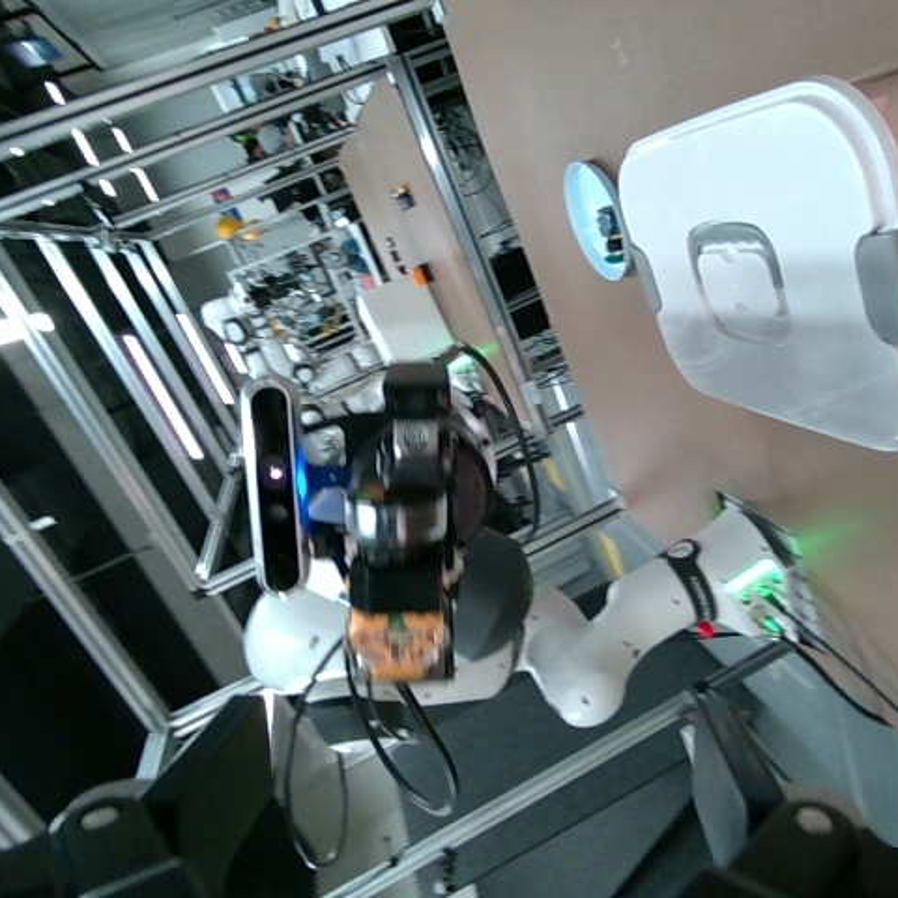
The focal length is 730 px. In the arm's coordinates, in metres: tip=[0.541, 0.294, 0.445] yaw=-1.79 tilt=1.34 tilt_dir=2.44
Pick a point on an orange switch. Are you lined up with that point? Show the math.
Orange switch: pixel (401, 642)
Spot straight below the gripper: right of the picture
Offset right in the picture: about -0.069 m
Offset up in the picture: about -0.199 m
Picture right, in the arm's axes = (cos(yaw), sin(yaw)) = (cos(-1.79), sin(-1.79)) = (-0.217, -0.976)
Picture up, in the arm's axes = (-sin(yaw), cos(yaw)) = (0.976, -0.217)
Move = offset right * picture right + offset up * picture up = -0.069 * (-0.217, -0.976) + (-0.199) * (0.976, -0.217) = (-0.179, 0.111) m
Goal = tip + move = (0.541, 0.294) + (-0.179, 0.111) = (0.362, 0.405) m
Distance to move = sqrt((-0.179)^2 + 0.111^2) = 0.211 m
Lined up (within 0.02 m)? 0.211 >= 0.02, so no
